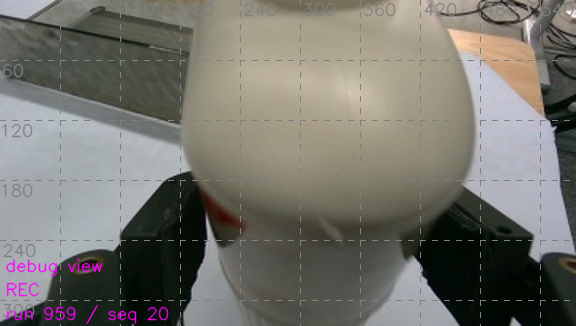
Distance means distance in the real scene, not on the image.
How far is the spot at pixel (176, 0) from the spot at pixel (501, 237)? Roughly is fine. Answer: Approximately 409 mm.
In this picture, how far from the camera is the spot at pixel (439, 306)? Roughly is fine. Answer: Depth: 206 mm.
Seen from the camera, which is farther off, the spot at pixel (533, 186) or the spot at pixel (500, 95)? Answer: That's the spot at pixel (500, 95).
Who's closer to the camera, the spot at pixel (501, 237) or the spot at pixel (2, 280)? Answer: Looks like the spot at pixel (501, 237).
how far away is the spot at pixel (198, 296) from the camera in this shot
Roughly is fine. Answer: The camera is 207 mm from the spot at pixel (198, 296).
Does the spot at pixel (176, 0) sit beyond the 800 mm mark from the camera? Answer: No.
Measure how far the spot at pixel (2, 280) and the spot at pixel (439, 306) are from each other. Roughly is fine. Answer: Around 273 mm.
